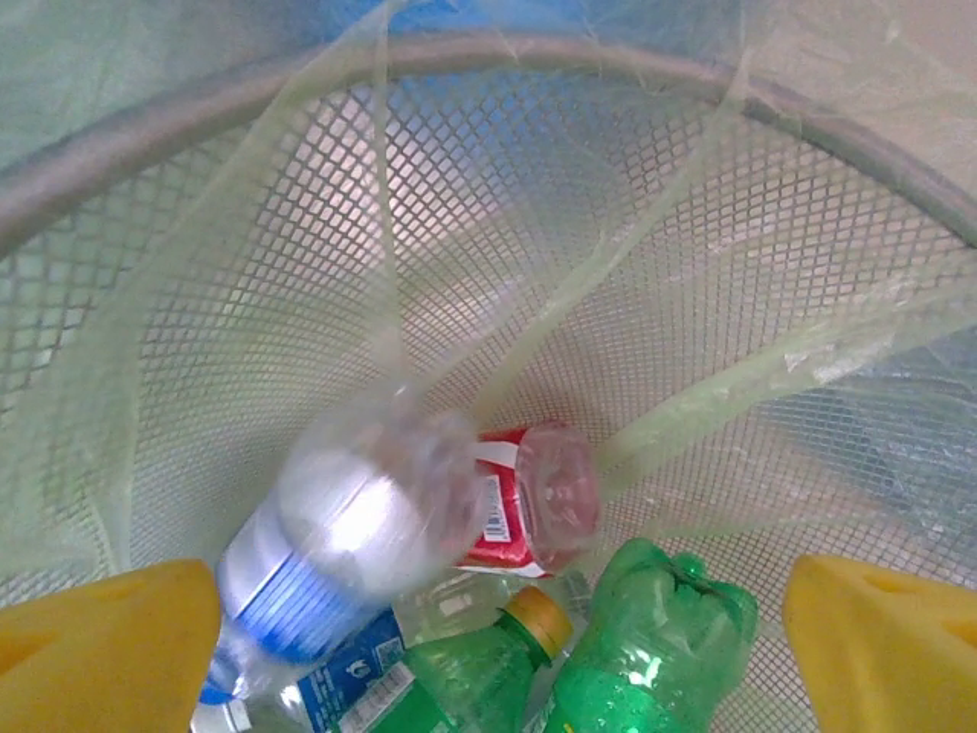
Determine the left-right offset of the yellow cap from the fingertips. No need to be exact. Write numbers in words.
Right sixteen millimetres.

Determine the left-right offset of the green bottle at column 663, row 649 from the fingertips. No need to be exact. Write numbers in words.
Right sixty-one millimetres.

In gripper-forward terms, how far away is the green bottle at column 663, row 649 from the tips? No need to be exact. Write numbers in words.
Eighty-three millimetres.

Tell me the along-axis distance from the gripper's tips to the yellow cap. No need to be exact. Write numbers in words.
One hundred twenty-three millimetres.

